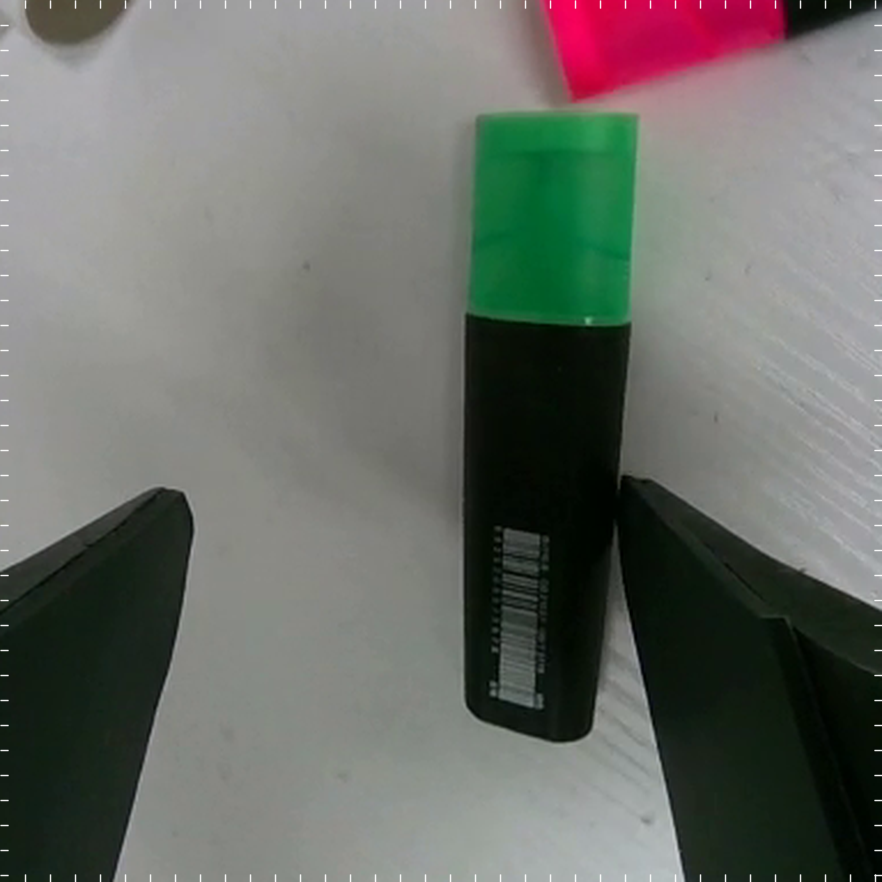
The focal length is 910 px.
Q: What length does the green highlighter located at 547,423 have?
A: 0.102 m
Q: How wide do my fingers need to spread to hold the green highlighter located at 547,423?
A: 0.025 m
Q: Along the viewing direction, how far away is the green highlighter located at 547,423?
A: 0.142 m
